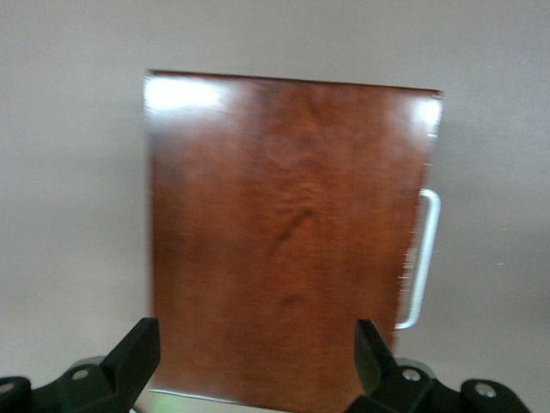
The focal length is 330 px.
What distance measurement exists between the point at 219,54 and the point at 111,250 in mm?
376

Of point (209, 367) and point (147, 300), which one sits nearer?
point (209, 367)

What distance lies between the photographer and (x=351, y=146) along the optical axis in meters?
0.294

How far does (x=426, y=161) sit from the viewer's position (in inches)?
11.42

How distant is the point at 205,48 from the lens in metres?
0.491

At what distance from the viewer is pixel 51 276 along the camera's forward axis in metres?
0.607

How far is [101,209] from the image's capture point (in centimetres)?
56.7

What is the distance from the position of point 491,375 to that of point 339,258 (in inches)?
17.55

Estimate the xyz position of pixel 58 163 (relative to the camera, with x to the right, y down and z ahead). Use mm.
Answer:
(-371, -78, 557)

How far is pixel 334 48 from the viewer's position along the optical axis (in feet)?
1.548

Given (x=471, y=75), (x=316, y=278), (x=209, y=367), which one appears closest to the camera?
(x=316, y=278)

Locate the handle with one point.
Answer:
(423,259)

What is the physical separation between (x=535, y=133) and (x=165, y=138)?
497 mm

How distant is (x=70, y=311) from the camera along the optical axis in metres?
0.619

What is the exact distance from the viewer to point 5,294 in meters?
0.626

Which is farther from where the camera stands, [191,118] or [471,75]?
[471,75]

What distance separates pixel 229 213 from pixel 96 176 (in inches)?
13.87

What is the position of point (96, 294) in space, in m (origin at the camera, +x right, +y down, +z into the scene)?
(-0.331, 0.154, 0.605)
